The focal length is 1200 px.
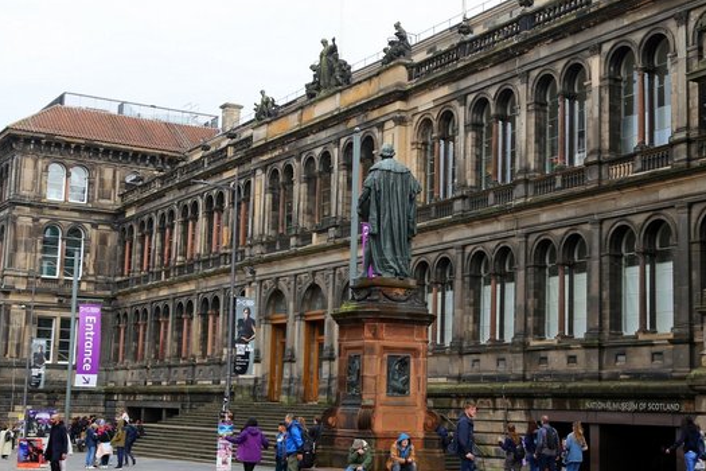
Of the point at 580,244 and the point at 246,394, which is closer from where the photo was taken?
the point at 580,244

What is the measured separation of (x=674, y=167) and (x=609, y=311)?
4.55m

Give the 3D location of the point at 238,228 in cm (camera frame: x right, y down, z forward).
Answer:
(-542, -35, 5741)

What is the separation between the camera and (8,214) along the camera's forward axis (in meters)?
73.8

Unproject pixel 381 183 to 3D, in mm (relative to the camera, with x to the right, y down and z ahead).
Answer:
(589, -1080, 25062)

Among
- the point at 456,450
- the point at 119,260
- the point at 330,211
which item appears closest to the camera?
the point at 456,450

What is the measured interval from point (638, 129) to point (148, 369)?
131 ft

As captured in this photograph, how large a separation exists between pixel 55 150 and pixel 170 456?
32.8 metres

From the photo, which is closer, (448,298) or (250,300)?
(448,298)

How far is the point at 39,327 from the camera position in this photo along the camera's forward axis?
74366 mm

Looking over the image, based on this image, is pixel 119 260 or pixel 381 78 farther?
pixel 119 260

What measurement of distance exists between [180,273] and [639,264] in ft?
117

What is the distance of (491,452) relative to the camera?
35.3 m

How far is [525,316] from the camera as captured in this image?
118 ft

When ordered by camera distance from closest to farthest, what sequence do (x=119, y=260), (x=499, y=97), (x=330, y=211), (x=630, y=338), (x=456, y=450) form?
(x=456, y=450), (x=630, y=338), (x=499, y=97), (x=330, y=211), (x=119, y=260)

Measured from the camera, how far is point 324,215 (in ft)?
163

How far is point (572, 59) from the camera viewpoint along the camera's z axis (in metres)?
35.3

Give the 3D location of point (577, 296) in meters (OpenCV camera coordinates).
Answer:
(6.50, 1.77, 34.60)

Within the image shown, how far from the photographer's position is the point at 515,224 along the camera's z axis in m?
36.9

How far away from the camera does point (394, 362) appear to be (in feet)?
77.1

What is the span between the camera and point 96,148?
7524 cm

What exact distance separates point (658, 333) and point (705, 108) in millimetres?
6003

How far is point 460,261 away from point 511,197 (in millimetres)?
3245
